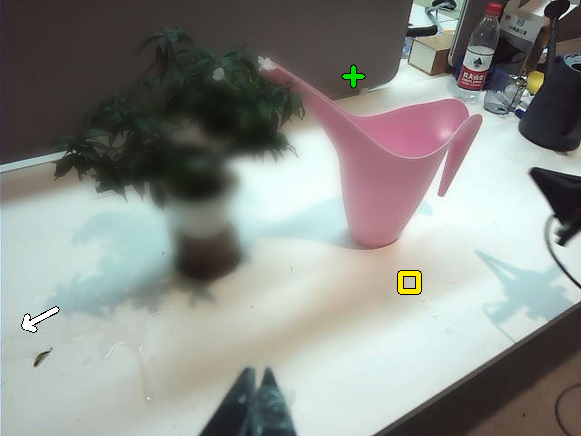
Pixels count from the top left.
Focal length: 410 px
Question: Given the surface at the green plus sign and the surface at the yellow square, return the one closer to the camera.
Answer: The surface at the yellow square

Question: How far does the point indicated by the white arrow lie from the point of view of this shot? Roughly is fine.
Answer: 21 inches

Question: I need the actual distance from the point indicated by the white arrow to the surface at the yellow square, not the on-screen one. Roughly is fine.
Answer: 21 inches

